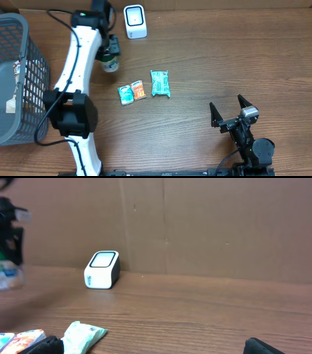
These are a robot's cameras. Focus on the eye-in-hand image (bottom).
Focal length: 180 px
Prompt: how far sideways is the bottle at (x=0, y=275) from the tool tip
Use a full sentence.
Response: Seen from the wrist camera, the bottle at (x=0, y=275) is offset from the fingertips by 0.323 m to the left.

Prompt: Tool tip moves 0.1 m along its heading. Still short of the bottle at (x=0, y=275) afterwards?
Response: yes

